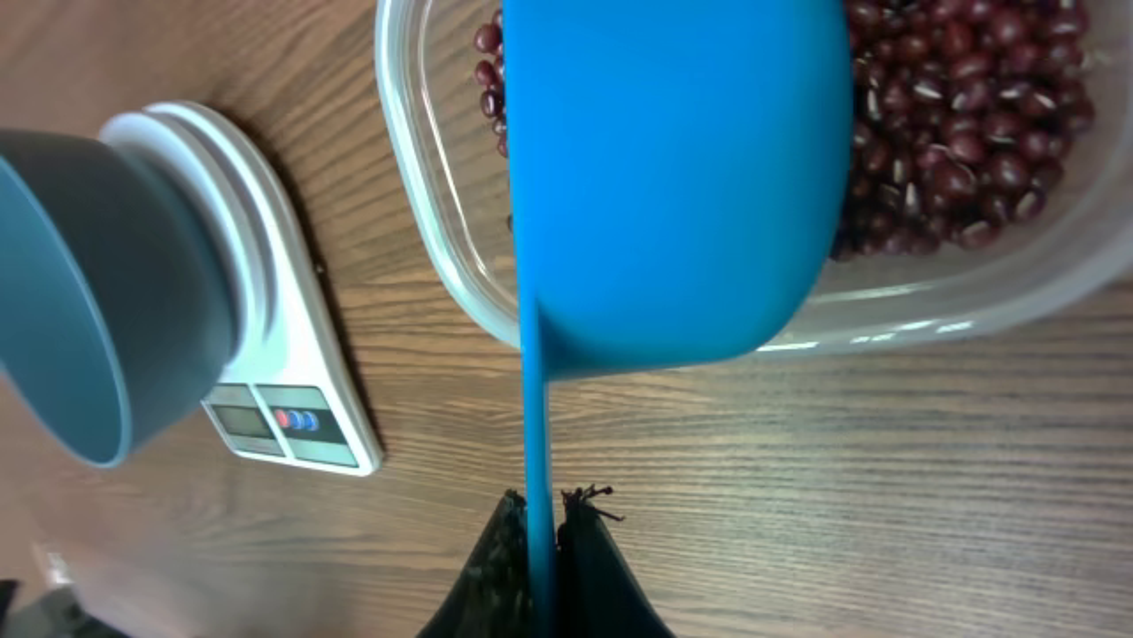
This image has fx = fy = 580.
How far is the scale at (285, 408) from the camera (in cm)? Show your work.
True size ≈ 21.7 cm
Edges: (170, 103), (310, 469)
Size in pixels = √((310 - 170)² + (469 - 103)²) = 392 px
Distance = focal length × true size / size in pixels = 580 × 21.7 / 392 = 32.1 cm
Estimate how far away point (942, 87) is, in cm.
11.4
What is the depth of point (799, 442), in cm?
20.3
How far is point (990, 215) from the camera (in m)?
0.110
